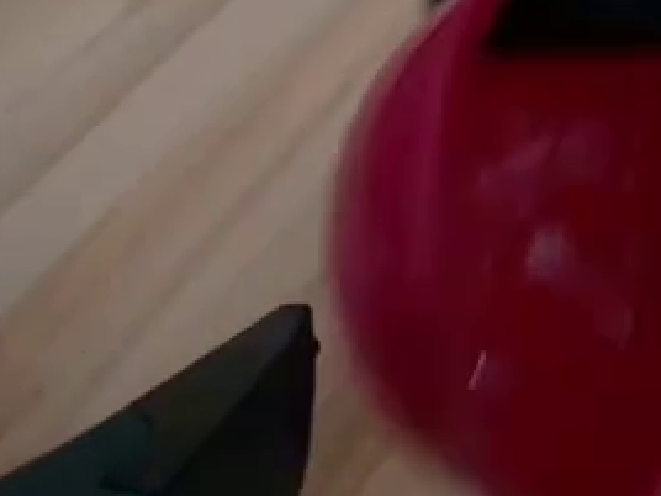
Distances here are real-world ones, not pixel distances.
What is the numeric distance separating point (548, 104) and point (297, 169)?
130mm

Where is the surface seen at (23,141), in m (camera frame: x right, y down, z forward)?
(-0.099, -0.035, 0.275)

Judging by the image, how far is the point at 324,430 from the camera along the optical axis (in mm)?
258

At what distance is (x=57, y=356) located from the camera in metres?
0.255

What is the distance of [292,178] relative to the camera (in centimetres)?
28.5

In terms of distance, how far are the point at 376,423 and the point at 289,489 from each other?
169 mm

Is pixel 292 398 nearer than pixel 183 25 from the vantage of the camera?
Yes

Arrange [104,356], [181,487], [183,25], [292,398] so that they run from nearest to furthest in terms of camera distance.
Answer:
[181,487] → [292,398] → [104,356] → [183,25]

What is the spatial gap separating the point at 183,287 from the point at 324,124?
7.7 cm

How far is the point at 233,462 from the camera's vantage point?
7.6 cm

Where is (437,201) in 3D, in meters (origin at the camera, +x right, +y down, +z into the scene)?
(0.017, -0.007, 0.123)

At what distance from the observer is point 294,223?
280mm

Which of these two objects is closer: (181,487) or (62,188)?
(181,487)

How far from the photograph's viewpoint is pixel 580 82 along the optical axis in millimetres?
172

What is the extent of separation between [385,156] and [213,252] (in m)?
0.153

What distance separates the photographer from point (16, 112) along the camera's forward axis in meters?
0.279

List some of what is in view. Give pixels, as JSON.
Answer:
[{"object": "pink bowl", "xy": [526, 314]}]

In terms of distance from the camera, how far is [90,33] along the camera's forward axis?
0.957 ft
